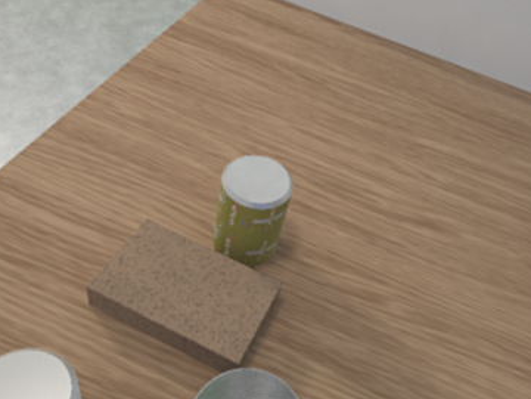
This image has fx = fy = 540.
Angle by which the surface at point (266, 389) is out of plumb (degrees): 41
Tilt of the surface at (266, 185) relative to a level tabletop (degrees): 0
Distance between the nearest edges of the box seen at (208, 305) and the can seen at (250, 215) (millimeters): 12
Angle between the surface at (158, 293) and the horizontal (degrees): 0
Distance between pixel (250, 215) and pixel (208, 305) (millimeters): 95
